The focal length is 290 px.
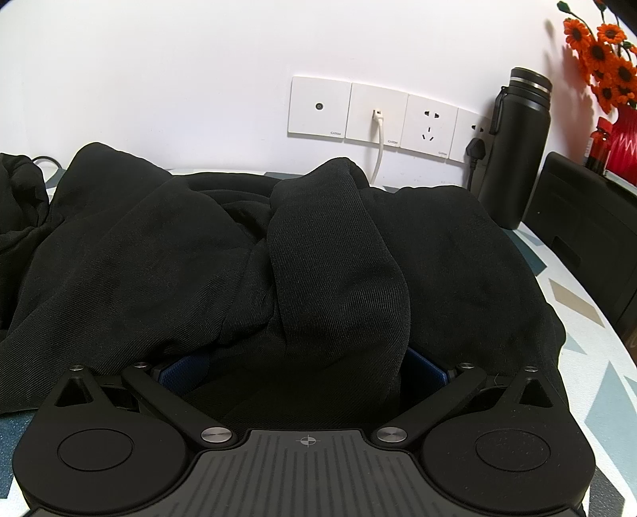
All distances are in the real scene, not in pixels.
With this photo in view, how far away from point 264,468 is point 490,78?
1.826 ft

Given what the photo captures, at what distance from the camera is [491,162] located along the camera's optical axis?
36.5cm

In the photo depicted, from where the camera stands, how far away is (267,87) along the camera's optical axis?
0.381m

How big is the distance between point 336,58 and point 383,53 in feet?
0.234

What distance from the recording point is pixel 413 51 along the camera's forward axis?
0.331 metres

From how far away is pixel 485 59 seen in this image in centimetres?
31.6

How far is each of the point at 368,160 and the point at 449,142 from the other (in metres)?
0.141

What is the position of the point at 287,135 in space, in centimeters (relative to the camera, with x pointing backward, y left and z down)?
(-42.4, 2.8, -22.2)

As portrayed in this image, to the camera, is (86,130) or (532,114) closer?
(532,114)

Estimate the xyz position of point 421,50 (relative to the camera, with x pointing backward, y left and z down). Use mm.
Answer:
(-328, -175, -345)

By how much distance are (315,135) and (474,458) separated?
17.98 inches

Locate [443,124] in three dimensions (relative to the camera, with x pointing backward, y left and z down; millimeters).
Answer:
(-390, -217, -244)

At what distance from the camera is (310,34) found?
32.8cm

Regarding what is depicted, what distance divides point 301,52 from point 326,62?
0.039 meters

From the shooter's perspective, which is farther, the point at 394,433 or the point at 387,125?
the point at 387,125

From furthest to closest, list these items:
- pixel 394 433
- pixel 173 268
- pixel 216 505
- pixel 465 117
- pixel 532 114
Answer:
1. pixel 465 117
2. pixel 532 114
3. pixel 173 268
4. pixel 394 433
5. pixel 216 505

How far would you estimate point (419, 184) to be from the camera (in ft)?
1.491

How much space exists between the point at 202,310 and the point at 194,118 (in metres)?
0.413

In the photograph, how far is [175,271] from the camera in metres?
0.135

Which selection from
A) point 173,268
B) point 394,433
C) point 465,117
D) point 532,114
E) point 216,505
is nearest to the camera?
point 216,505

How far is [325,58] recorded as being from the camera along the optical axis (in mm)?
351

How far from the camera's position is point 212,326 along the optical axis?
12.5cm

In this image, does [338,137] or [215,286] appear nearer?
[215,286]
